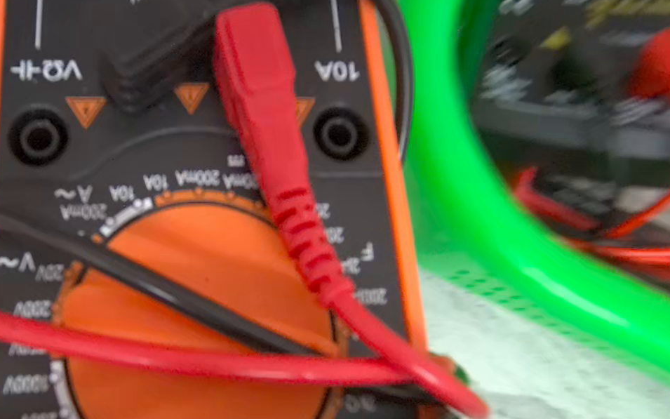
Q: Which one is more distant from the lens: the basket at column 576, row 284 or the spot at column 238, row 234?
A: It would be the basket at column 576, row 284.
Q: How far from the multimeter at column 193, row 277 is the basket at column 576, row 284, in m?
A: approx 0.095 m
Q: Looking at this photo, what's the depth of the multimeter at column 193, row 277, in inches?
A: Approximately 2.8 in.
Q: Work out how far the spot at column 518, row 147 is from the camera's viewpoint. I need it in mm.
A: Its depth is about 167 mm.
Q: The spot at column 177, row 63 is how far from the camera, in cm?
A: Close to 7.9 cm.
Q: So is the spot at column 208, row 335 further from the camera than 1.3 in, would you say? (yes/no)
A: yes
